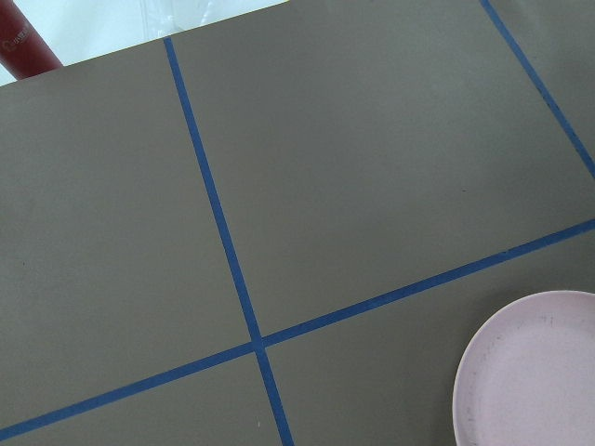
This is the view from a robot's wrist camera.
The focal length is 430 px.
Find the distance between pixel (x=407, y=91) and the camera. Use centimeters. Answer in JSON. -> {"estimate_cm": 51.0}
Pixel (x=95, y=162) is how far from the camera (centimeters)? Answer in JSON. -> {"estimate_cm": 49.3}
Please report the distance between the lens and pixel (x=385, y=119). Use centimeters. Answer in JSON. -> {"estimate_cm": 49.9}
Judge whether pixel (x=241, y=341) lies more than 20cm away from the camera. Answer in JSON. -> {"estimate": true}
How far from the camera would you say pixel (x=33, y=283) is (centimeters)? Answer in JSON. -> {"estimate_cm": 44.8}
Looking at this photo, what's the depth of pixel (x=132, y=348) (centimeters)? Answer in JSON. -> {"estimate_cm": 42.3}
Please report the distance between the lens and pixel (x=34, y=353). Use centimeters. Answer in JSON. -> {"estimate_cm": 42.4}
